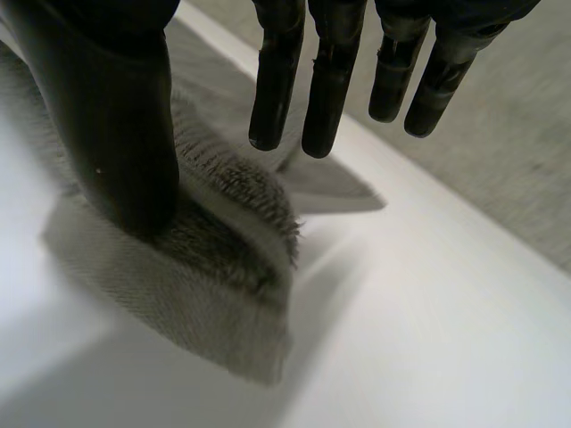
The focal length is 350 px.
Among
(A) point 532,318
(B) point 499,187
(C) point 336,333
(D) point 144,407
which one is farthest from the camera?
(B) point 499,187

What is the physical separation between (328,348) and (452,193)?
431 millimetres

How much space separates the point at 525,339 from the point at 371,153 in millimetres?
329

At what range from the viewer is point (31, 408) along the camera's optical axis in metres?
0.185

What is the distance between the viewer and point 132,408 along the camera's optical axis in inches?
7.99

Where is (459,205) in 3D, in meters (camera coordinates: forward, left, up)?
(0.580, -0.292, 0.009)

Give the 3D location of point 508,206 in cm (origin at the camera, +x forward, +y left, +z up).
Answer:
(57.9, -37.5, 0.8)

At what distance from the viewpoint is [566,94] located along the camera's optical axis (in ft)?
1.669

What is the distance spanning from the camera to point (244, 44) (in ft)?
2.393

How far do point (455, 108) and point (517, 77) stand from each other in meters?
0.093

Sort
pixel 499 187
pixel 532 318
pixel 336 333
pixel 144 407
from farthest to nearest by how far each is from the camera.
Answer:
pixel 499 187
pixel 532 318
pixel 336 333
pixel 144 407

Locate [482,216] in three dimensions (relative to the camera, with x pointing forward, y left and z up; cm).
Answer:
(58.9, -33.7, -0.9)

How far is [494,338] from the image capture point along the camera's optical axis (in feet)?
1.234

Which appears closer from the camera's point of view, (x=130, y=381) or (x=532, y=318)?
(x=130, y=381)

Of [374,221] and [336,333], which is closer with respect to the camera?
[336,333]

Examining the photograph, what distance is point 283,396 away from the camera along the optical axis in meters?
0.243

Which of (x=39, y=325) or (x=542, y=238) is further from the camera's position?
(x=542, y=238)

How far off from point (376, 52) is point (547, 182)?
353mm

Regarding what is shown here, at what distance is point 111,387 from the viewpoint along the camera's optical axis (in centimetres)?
20.6

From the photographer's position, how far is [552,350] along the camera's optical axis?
40.0 cm

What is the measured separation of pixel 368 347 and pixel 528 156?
1.471 feet

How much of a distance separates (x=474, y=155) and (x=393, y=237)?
0.898 feet

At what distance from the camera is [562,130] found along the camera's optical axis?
0.521 meters
